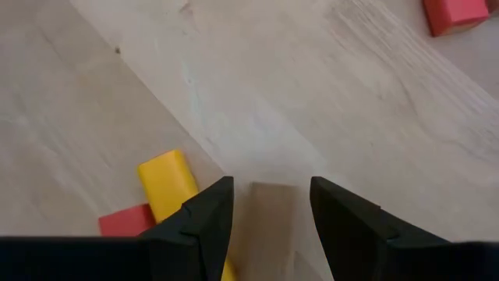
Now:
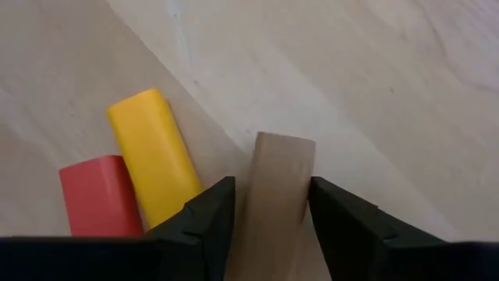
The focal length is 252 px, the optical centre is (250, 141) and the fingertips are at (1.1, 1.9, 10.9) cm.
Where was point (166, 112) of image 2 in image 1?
[185, 168]
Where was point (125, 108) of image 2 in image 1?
[153, 166]
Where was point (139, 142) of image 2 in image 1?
[161, 188]
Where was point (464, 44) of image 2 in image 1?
[431, 104]
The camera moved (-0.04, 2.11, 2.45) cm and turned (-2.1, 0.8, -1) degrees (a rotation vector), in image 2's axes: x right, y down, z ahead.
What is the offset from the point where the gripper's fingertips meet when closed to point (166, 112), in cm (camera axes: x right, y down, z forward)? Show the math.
Match in image 1: (185, 168)
Lens distortion: small
Without the rotation = (185, 168) rotated by (2.1, -0.8, 1) degrees = (181, 158)
Shift in y = 158 − 112 = 46 px
Pixels from centre = 158 − 141 = 17 px
Depth = (focal length × move down − pixels from centre × move ahead) / shift = (252 × 2.11 − 17 × 2.45) / 46 = (531.72 − 41.65) / 46 = 490.07 / 46 = 10.7 cm
Right of the camera = (x − centre x) × depth / focal length = (166 − 250) × 10.7 / 252 = -3.6 cm
Down from the camera = (y − centre y) × depth / focal length = (112 − 141) × 10.7 / 252 = -1.2 cm
From the fingertips = (right, down, depth) − fingertips = (-3.6, -1.2, 10.7) − (1.1, 1.9, 10.9) = (-4.7, -3.1, -0.2) cm
Is that point where the fingertips would close? no
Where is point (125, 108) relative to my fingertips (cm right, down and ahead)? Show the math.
Match in image 1: (153, 166)
Lens distortion: small
Without the rotation = (153, 166) rotated by (2.1, -0.8, 1) degrees = (149, 155)
Shift in y = 155 − 108 = 47 px
Pixels from centre = 155 − 141 = 14 px
Depth = (focal length × move down − pixels from centre × move ahead) / shift = (252 × 2.11 − 14 × 2.45) / 47 = (531.72 − 34.3) / 47 = 497.42 / 47 = 10.6 cm
Right of the camera = (x − centre x) × depth / focal length = (125 − 250) × 10.6 / 252 = -5.3 cm
Down from the camera = (y − centre y) × depth / focal length = (108 − 141) × 10.6 / 252 = -1.4 cm
From the fingertips = (right, down, depth) − fingertips = (-5.3, -1.4, 10.6) − (1.1, 1.9, 10.9) = (-6.4, -3.3, -0.3) cm
Is that point where the fingertips would close? no
